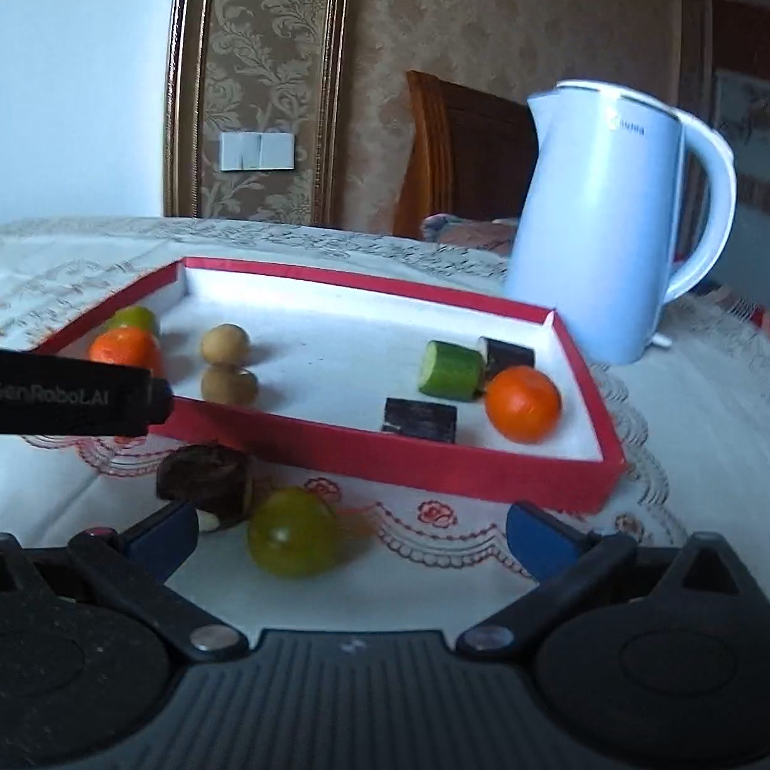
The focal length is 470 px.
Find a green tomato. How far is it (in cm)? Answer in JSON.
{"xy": [291, 531], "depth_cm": 15.1}
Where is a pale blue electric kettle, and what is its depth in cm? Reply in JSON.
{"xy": [594, 242], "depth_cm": 32.4}
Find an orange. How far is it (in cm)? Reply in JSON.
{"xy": [521, 395], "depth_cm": 23.0}
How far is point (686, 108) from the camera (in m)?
1.807
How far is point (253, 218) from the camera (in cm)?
102.5
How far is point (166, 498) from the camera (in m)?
0.170
